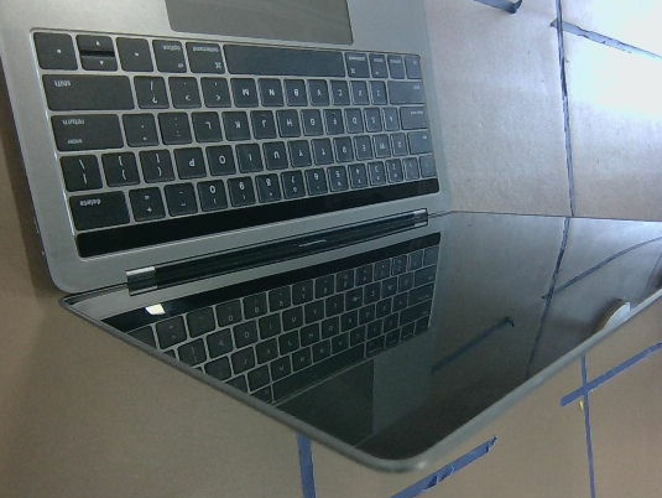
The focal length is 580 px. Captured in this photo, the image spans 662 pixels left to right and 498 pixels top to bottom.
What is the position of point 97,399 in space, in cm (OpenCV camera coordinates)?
(-11.5, 7.4, 28.5)

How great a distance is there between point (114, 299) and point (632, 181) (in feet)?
2.253

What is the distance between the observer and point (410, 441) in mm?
126

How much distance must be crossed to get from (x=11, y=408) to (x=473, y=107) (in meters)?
0.413

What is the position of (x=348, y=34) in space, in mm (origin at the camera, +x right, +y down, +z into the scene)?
(12, -146, 397)

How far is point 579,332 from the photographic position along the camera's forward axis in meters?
0.186

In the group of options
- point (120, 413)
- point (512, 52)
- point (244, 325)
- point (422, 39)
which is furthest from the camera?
point (512, 52)

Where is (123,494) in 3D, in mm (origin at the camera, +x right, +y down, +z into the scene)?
(-106, 125, 291)

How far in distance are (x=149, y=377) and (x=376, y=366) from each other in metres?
0.167

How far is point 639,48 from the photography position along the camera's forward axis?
0.766 metres

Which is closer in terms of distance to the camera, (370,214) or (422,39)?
(370,214)

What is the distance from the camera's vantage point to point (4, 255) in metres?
0.261

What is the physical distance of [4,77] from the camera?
25.9 centimetres

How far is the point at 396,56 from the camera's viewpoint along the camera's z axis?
0.429m

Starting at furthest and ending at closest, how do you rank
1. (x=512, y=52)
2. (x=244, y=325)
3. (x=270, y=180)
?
(x=512, y=52)
(x=270, y=180)
(x=244, y=325)

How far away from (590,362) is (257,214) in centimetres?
47.9

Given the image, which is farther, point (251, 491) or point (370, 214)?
point (370, 214)

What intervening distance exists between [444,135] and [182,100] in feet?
0.784

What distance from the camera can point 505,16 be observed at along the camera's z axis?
54.6 centimetres

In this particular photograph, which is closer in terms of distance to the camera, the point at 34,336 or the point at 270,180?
the point at 34,336

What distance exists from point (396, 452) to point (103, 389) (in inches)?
8.27

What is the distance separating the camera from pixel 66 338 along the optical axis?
277 millimetres

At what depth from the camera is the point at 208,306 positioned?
276mm
